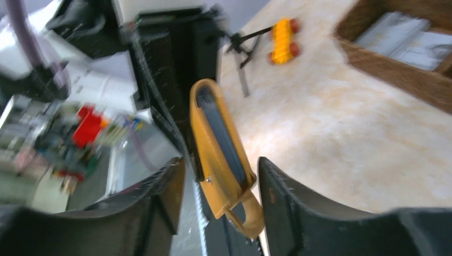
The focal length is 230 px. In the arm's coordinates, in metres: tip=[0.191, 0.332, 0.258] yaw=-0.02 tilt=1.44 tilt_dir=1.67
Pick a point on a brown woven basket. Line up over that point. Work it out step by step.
Brown woven basket: pixel (427, 85)
Where the gripper would land: (219, 161)
Error right in the picture ≈ 0.137 m
Error up in the picture ≈ 0.108 m
Picture right, in the arm's axes = (cos(yaw), sin(yaw)) = (cos(-0.02), sin(-0.02)) = (1.000, -0.020)
Picture up, in the arm's axes = (-sin(yaw), cos(yaw)) = (0.020, 1.000)
Move = error right × picture right + error up × picture up = 0.137 × (1.000, -0.020) + 0.108 × (0.020, 1.000) = (0.139, 0.105) m
Goal = tip + move = (0.191, 0.332) + (0.139, 0.105) = (0.330, 0.437) m
Distance to move = √(0.139² + 0.105²) = 0.174 m
Already lined up (within 0.02 m)? 0.174 ≥ 0.02, so no
